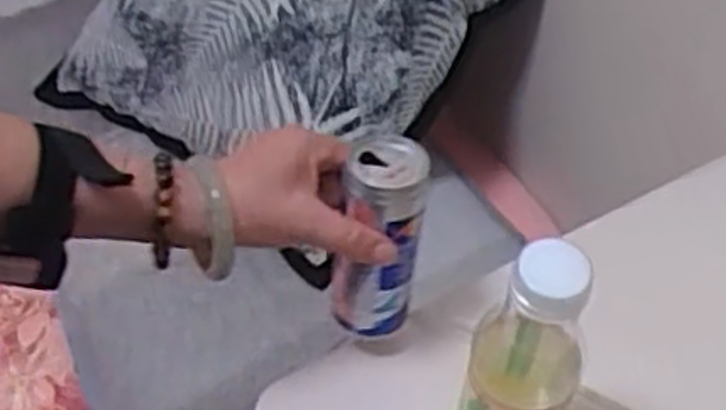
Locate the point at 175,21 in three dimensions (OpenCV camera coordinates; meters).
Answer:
(-0.185, -0.181, 1.037)

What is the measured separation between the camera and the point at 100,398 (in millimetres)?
1019

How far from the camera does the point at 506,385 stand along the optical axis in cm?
59.5

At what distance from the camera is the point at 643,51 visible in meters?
1.042

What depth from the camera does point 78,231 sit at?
0.580 meters

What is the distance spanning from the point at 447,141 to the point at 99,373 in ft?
1.487

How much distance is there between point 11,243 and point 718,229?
1.728 feet

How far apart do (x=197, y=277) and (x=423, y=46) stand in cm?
30.2

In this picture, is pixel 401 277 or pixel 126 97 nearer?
pixel 401 277

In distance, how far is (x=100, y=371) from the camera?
40.41 inches

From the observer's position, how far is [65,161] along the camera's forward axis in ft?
1.780

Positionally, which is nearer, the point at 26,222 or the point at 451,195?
the point at 26,222

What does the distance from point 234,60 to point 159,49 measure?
8.7 centimetres

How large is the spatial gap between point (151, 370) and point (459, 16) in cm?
44.7

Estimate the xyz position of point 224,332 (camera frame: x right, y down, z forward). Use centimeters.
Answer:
(-12.4, 11.4, 93.2)

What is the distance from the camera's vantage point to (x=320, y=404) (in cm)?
69.1

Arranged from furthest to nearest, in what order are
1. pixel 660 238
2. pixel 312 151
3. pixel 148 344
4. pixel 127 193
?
pixel 148 344 → pixel 660 238 → pixel 312 151 → pixel 127 193

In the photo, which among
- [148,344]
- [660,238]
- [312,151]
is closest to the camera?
[312,151]

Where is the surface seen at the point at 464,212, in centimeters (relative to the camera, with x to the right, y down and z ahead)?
(10.5, 0.8, 107.4)

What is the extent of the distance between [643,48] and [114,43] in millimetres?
539

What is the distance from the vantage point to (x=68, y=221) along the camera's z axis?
56.6 centimetres

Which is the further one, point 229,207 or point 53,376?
point 53,376

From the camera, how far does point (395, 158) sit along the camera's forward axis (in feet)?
2.072
